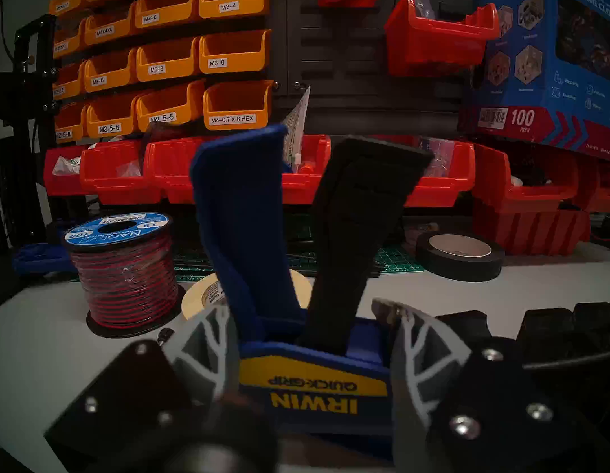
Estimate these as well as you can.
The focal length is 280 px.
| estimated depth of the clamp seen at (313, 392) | 10.8 centimetres |
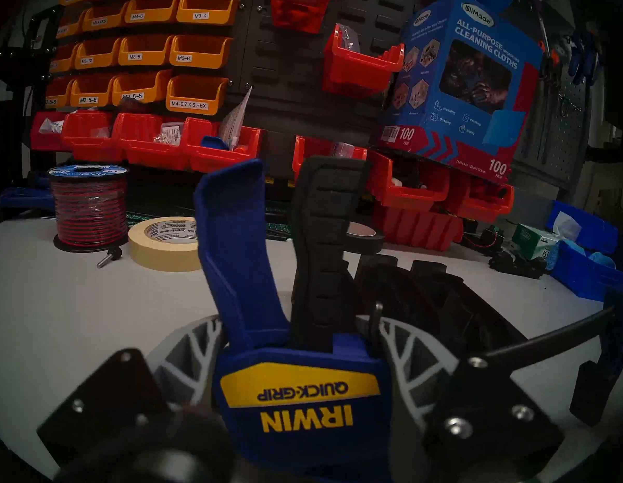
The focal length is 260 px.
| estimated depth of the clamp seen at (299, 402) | 8.7 centimetres |
